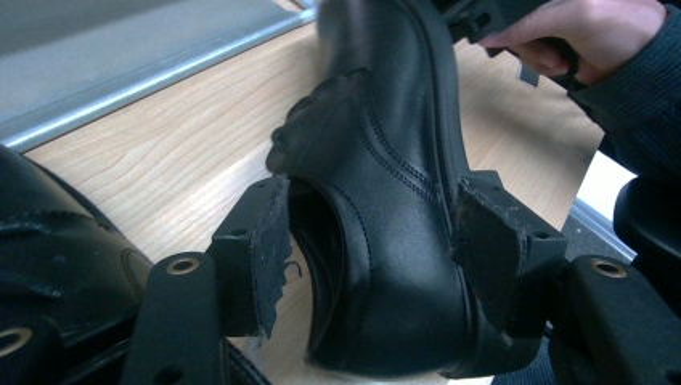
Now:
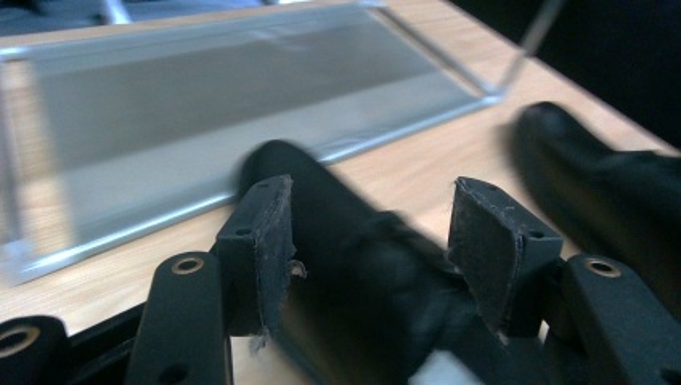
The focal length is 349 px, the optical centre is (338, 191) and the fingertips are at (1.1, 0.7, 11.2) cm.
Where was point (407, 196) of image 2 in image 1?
[186, 159]
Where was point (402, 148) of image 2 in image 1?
[186, 90]
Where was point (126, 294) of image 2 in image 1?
out of view
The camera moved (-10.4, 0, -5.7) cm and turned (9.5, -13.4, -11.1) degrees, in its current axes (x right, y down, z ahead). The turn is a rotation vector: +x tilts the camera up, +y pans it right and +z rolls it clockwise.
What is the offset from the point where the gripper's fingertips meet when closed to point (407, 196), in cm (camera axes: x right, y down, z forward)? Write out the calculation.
Same point in image 1: (186, 159)
Lens distortion: small
Without the rotation = (186, 159) rotated by (-9.5, 13.4, 11.1) degrees = (279, 198)
Parallax in x = 279 - 407 = -128 px
Pixels from centre = 279 - 338 = -59 px
Depth = (focal length × move right - pixels from centre × move ahead) / parallax = (349 × (-10.4) - (-59) × (-5.7)) / (-128) = (-3629.6 - 336.3) / (-128) = -3965.9 / (-128) = 31.0 cm
Right of the camera = (x - centre x) × depth / focal length = (407 - 338) × 31.0 / 349 = 6.1 cm
Down from the camera = (y - centre y) × depth / focal length = (196 - 191) × 31.0 / 349 = 0.4 cm
From the fingertips = (right, down, depth) - fingertips = (6.1, 0.4, 31.0) - (1.1, 0.7, 11.2) = (5.0, -0.3, 19.8) cm
Would closing now pinch that exact spot? no
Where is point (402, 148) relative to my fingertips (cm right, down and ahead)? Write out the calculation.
Same point in image 1: (186, 90)
Lens distortion: small
Without the rotation = (186, 90) rotated by (-9.5, 13.4, 11.1) degrees = (293, 138)
Parallax in x = 293 - 402 = -109 px
Pixels from centre = 293 - 338 = -45 px
Depth = (focal length × move right - pixels from centre × move ahead) / parallax = (349 × (-10.4) - (-45) × (-5.7)) / (-109) = (-3629.6 - 256.5) / (-109) = -3886.1 / (-109) = 35.7 cm
Right of the camera = (x - centre x) × depth / focal length = (402 - 338) × 35.7 / 349 = 6.5 cm
Down from the camera = (y - centre y) × depth / focal length = (148 - 191) × 35.7 / 349 = -4.4 cm
From the fingertips = (right, down, depth) - fingertips = (6.5, -4.4, 35.7) - (1.1, 0.7, 11.2) = (5.4, -5.1, 24.5) cm
Would closing now pinch that exact spot? no
